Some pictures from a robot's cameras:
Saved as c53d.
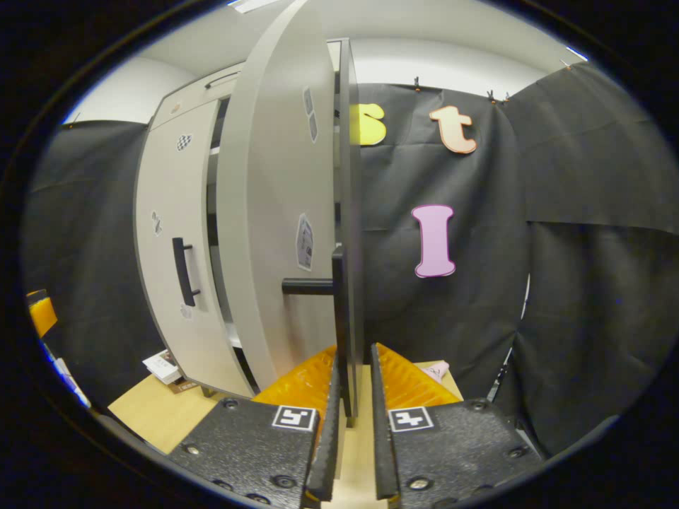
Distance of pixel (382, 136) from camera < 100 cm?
Yes

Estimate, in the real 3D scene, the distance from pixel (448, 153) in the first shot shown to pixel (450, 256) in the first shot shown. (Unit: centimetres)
49.0

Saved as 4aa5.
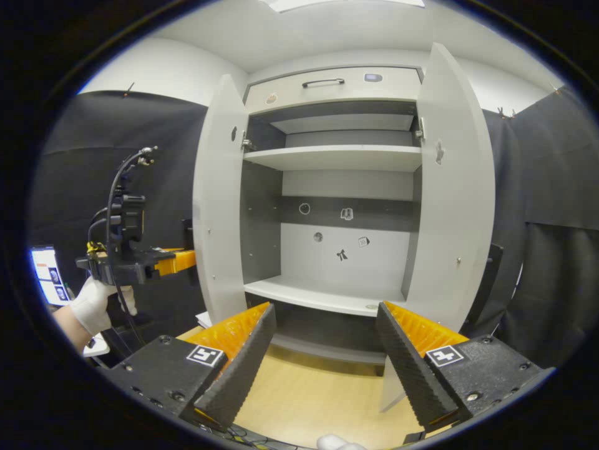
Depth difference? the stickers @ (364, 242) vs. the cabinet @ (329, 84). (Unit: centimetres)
29.8

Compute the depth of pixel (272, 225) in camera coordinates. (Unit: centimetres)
73.2

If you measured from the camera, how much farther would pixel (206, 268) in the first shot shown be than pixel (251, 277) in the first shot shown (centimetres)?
27.8

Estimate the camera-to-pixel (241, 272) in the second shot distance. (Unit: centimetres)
53.1

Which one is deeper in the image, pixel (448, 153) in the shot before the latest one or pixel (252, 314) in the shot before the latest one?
pixel (448, 153) in the shot before the latest one

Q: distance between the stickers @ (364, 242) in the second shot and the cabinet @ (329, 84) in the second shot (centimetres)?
60.7

